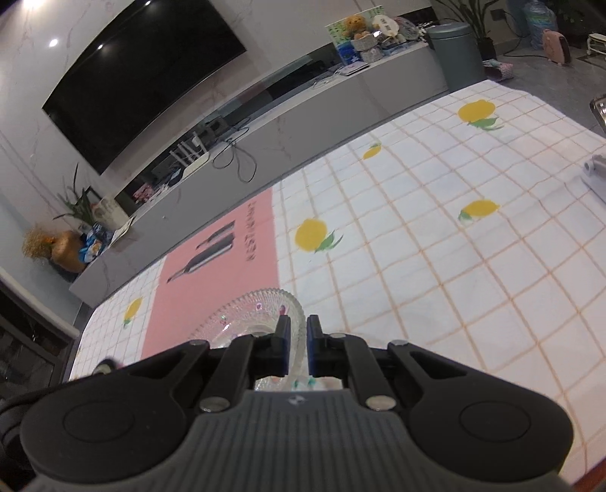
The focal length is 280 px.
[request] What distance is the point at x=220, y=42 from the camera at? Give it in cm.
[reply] 109 centimetres
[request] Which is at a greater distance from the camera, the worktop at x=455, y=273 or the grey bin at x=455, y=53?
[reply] the grey bin
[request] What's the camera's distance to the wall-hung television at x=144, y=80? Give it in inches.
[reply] 45 inches
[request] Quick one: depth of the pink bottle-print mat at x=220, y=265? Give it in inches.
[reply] 17 inches
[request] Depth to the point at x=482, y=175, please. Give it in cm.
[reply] 28 centimetres
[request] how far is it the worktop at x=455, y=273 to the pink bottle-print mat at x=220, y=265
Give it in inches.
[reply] 13 inches
